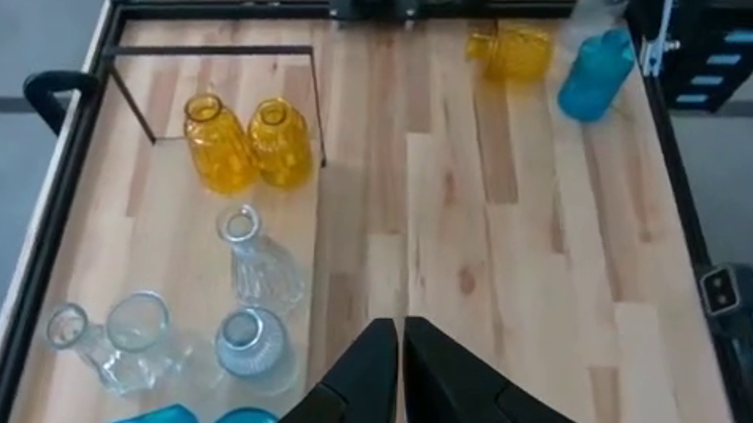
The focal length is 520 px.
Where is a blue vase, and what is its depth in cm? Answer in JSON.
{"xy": [604, 59], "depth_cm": 58.5}
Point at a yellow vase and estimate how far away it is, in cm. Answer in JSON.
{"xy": [214, 132], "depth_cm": 48.9}
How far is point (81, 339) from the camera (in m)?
0.378
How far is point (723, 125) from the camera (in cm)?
172.8
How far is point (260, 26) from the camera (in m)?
0.740
